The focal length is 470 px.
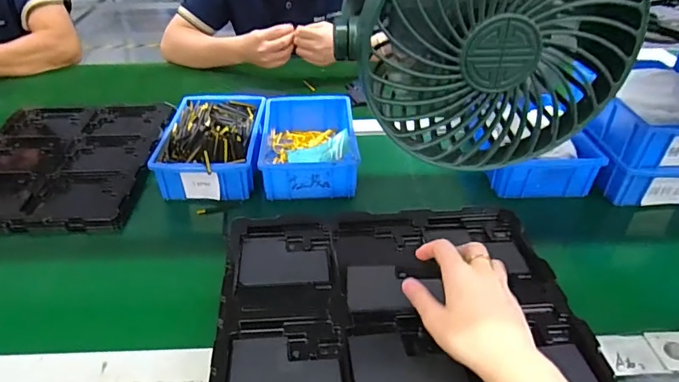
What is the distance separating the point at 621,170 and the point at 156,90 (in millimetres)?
854

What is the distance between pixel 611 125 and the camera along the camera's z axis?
2.106ft

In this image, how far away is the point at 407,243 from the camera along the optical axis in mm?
510

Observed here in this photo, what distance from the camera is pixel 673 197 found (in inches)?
25.35

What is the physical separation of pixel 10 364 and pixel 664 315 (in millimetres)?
798

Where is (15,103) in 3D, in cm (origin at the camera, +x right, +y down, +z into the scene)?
(-65.1, -17.5, 89.6)

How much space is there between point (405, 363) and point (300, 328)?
9.4cm

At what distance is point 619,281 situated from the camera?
69.8 cm

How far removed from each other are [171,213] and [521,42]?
0.56 metres

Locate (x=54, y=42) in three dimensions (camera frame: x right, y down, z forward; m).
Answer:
(-0.640, -0.331, 1.005)

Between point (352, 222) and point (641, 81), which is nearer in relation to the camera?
point (352, 222)

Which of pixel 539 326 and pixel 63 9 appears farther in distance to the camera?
pixel 63 9

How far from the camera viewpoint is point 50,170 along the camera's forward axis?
670 millimetres

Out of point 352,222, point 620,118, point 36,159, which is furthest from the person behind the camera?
point 36,159

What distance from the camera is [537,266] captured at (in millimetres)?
482

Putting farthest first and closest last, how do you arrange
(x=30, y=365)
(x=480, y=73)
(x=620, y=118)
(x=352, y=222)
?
1. (x=620, y=118)
2. (x=352, y=222)
3. (x=30, y=365)
4. (x=480, y=73)

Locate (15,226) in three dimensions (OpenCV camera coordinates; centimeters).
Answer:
(-41.7, 4.5, 57.7)

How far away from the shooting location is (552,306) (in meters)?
0.44

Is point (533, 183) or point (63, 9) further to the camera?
point (63, 9)

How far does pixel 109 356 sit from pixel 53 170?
0.36 meters

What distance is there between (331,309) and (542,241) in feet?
1.32

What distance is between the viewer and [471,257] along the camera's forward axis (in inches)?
16.04

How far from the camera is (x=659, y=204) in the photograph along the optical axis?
64.9 cm
